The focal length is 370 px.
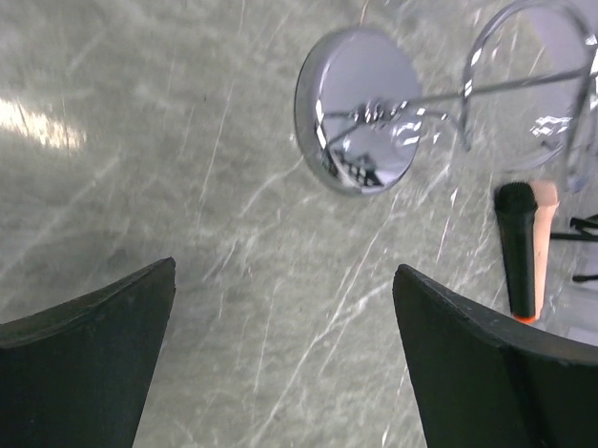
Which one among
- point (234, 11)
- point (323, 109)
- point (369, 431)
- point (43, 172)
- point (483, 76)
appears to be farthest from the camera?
point (483, 76)

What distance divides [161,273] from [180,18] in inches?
7.29

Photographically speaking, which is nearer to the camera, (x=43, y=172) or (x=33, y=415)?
(x=33, y=415)

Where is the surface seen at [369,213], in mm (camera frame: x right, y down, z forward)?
(70, -11, 373)

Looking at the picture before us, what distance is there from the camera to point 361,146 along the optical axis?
1.068ft

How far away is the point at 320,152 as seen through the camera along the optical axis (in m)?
0.306

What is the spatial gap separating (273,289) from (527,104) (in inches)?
19.51

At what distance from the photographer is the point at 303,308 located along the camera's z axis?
1.100 ft

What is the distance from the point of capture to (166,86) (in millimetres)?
240

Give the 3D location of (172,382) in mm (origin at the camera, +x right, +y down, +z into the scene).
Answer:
(-92, 115, 268)

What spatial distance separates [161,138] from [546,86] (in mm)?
612

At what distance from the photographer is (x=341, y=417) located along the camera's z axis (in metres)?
0.387

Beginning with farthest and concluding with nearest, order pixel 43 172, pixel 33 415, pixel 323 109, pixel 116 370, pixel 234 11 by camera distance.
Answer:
pixel 323 109 > pixel 234 11 > pixel 43 172 > pixel 116 370 > pixel 33 415

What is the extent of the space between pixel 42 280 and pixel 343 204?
24.0cm

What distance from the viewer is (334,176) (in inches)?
12.61

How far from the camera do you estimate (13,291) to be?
0.204m

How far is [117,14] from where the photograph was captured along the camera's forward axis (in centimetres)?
21.9

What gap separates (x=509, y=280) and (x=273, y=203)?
0.461 m

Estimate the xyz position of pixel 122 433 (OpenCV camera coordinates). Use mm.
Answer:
(-51, 61, 106)

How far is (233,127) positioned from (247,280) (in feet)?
0.388

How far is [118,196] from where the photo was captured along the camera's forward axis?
0.758 ft

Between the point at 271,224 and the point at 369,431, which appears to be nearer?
the point at 271,224

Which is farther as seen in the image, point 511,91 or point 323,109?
point 511,91
